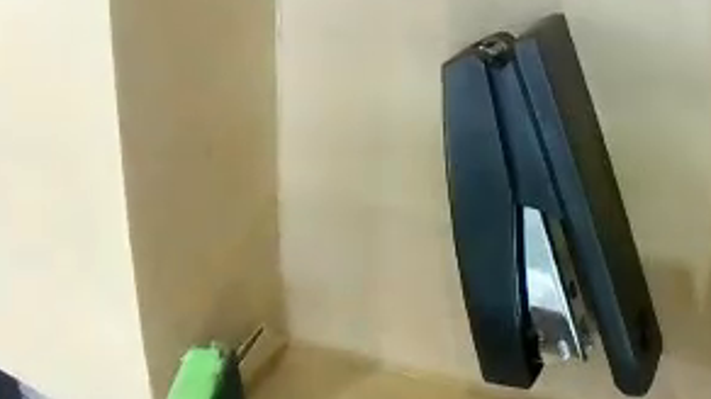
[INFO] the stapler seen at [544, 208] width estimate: 2.0 inches
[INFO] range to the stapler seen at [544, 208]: 10.0 inches
